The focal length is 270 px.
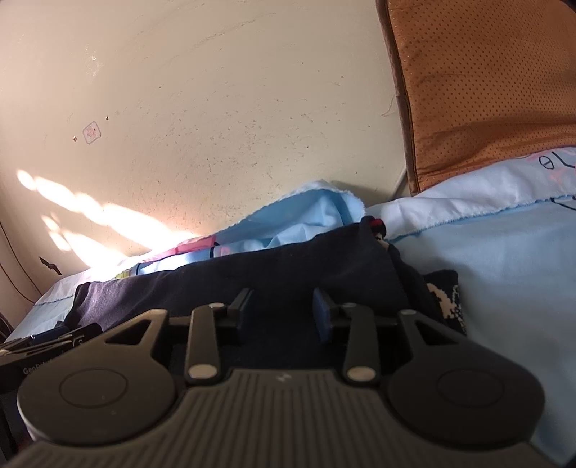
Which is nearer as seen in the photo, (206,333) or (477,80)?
(206,333)

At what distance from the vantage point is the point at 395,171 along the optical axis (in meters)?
0.261

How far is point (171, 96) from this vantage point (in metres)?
0.245

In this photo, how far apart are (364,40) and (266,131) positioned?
136 mm

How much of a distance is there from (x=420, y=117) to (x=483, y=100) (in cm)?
7.6

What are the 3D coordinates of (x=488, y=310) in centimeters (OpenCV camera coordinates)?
(13.1, 5.0, 13.0)

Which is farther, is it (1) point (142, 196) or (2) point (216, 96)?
(1) point (142, 196)

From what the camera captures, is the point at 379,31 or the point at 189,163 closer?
the point at 379,31

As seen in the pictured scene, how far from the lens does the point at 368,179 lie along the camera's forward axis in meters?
0.270

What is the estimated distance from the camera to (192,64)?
0.739ft

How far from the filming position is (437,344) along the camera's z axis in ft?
0.226

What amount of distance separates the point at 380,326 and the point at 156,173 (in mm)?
303

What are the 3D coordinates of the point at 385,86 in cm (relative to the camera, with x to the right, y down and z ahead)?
(9.6, -14.0, 21.7)

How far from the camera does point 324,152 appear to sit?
26.2cm

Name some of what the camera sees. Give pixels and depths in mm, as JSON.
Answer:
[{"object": "orange-brown cushion", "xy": [486, 82], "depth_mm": 177}, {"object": "folded-back sheet hem", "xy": [317, 208], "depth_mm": 266}]

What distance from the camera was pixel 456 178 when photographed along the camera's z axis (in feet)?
0.741

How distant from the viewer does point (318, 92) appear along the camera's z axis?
0.756ft

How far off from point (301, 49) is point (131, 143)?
22.3 centimetres
